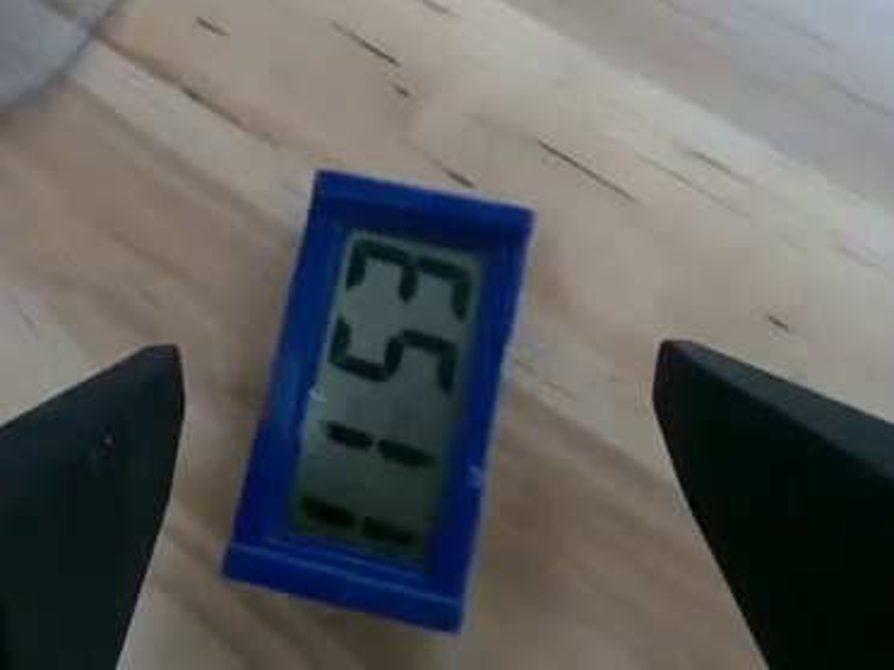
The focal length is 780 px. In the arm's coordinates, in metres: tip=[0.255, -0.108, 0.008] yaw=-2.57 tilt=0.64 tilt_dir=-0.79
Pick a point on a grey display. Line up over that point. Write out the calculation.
Grey display: at (383, 383)
Going straight down, the gripper lands at: (439, 375)
Gap right in the image ≈ -0.009 m
Gap up in the image ≈ 0.000 m
Image right, in the arm's axes = (cos(yaw), sin(yaw)) = (cos(-2.57), sin(-2.57)) = (-0.841, -0.541)
Image up, in the arm's axes = (-sin(yaw), cos(yaw)) = (0.541, -0.841)
Move = gap right × image right + gap up × image up = -0.009 × (-0.841, -0.541) + 0.000 × (0.541, -0.841) = (0.008, 0.005) m
Goal = tip + move = (0.255, -0.108) + (0.008, 0.005) = (0.263, -0.103) m
Distance to move = √(0.008² + 0.005²) = 0.009 m
Lined up before moving (within 0.02 m)? 0.009 < 0.02, so yes
